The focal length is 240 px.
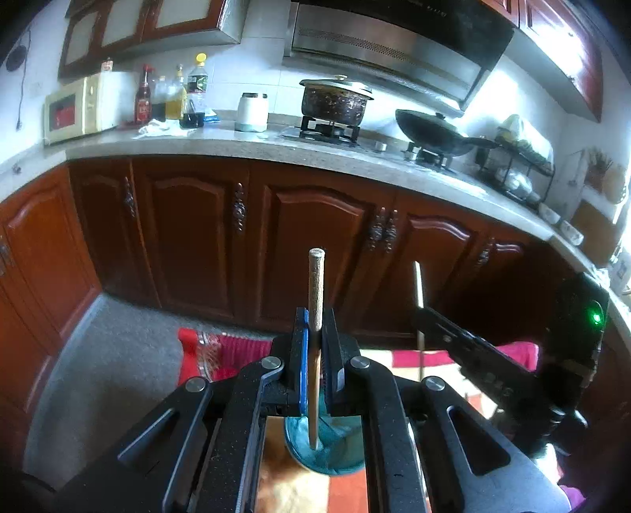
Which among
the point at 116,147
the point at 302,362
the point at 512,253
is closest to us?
the point at 302,362

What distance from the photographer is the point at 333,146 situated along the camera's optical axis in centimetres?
61.4

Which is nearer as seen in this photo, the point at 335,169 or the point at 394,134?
the point at 335,169

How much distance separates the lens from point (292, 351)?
90 mm

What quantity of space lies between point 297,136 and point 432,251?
1.844 ft

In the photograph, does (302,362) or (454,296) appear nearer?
(302,362)

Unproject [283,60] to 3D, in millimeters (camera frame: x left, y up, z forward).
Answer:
(124, 876, 812)

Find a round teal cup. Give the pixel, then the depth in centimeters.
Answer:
[327, 446], 23.3 centimeters

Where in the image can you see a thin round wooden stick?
(316,292)

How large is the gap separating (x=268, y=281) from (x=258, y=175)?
0.36m

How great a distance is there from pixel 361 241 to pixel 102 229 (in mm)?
970

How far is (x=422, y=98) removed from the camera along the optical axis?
34.80 inches

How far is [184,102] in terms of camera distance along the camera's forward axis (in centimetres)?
66.8

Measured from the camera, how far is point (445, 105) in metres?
0.87

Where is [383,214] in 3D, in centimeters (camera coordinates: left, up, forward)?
(-20.4, 12.4, 66.1)

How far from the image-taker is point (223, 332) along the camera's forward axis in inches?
38.87

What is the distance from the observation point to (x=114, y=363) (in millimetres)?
706

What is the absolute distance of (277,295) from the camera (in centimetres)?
85.7

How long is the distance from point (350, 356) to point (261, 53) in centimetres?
121.9
